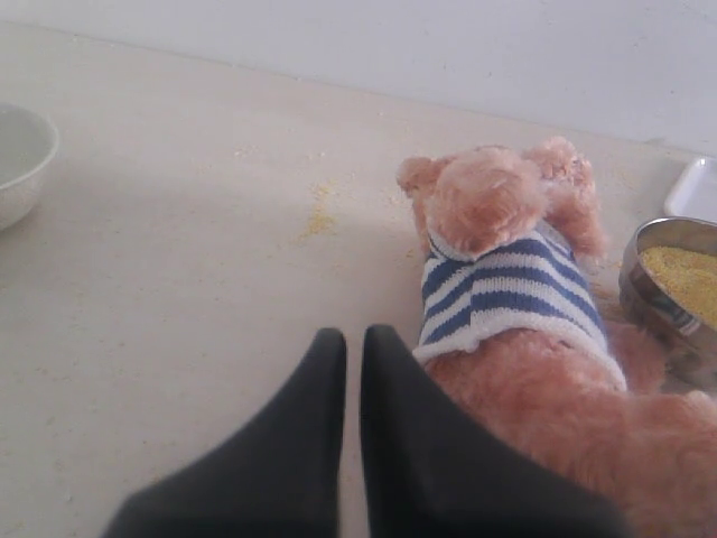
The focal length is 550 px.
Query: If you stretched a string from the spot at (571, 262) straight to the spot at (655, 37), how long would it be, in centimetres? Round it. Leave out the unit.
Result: 44
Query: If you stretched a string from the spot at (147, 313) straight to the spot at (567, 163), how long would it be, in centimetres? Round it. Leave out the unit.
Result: 28
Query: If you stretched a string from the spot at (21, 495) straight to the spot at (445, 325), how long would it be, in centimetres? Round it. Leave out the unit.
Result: 20
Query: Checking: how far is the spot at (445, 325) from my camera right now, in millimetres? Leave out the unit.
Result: 256
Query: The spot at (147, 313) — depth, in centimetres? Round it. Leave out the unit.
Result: 34
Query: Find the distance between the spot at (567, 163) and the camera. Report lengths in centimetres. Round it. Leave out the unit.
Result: 36
